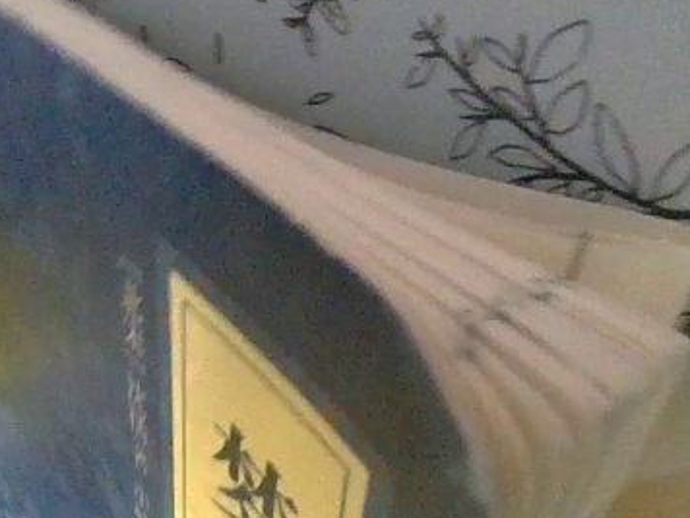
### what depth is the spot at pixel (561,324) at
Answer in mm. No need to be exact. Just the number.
62

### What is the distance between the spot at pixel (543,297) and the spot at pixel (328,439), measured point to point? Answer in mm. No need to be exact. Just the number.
23

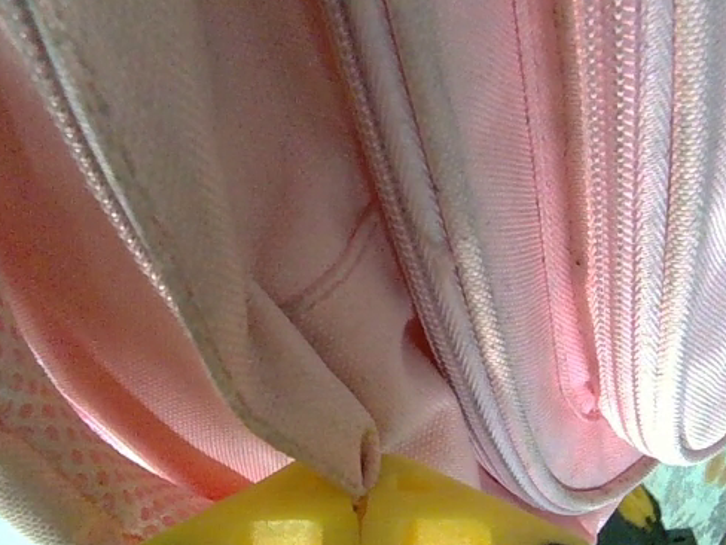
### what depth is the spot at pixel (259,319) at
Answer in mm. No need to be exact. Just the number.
86

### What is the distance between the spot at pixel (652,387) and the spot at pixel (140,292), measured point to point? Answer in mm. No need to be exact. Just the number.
100

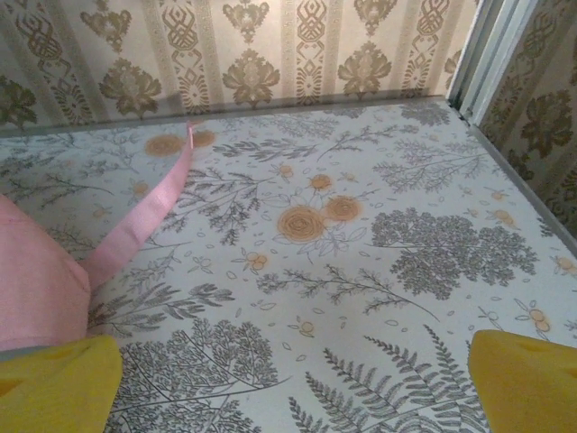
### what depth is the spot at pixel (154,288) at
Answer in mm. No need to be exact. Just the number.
262

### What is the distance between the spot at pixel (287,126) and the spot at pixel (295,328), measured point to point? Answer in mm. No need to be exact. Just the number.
238

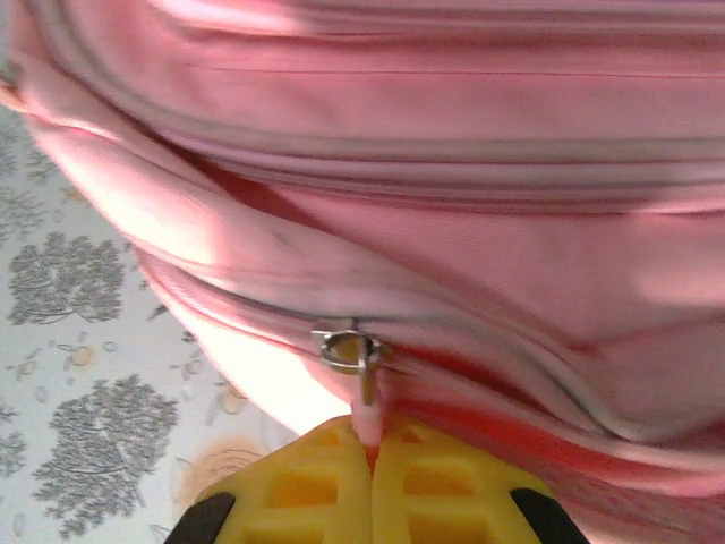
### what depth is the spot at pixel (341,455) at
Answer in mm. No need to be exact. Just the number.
74

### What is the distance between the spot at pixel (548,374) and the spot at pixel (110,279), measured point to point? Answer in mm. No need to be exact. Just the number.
210

